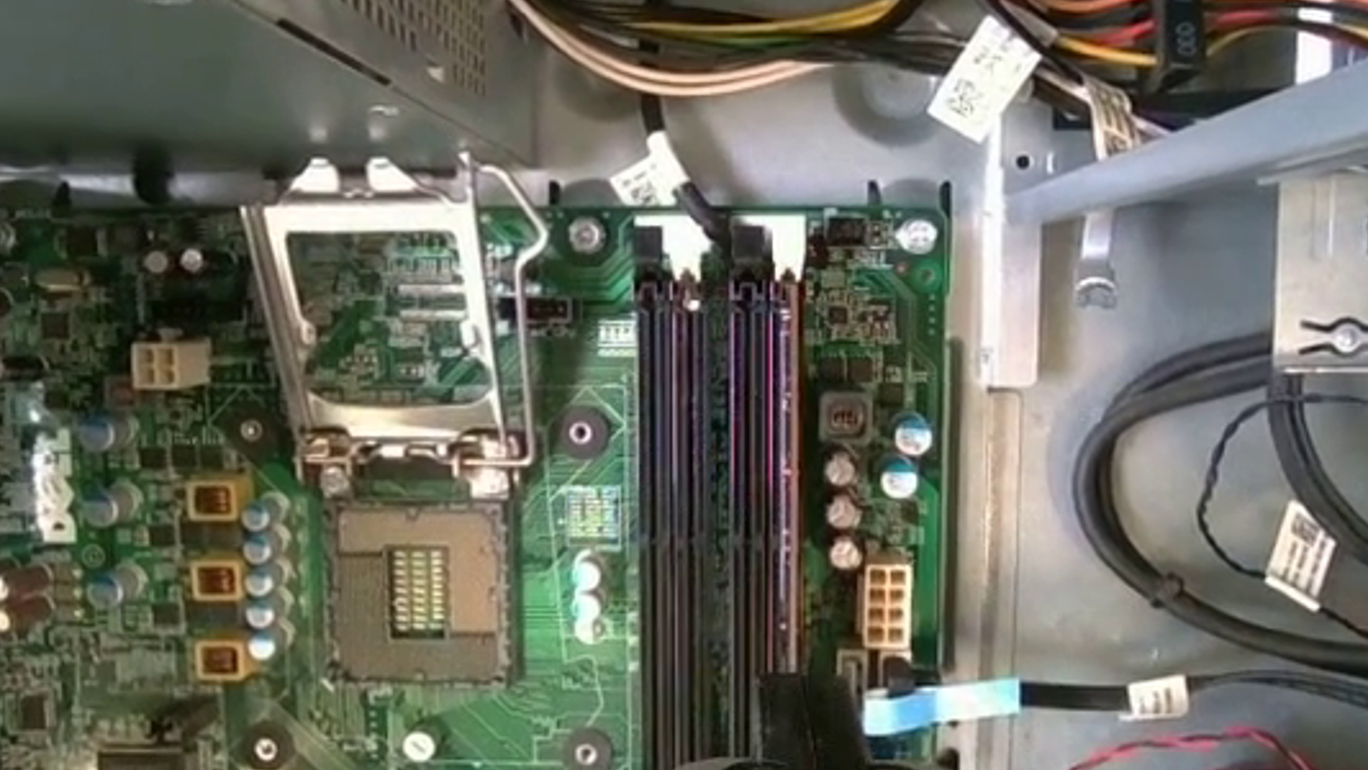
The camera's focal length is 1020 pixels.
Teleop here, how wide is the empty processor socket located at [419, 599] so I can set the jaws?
Something like 4.0 centimetres.

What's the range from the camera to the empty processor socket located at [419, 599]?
It's about 23.1 centimetres away.

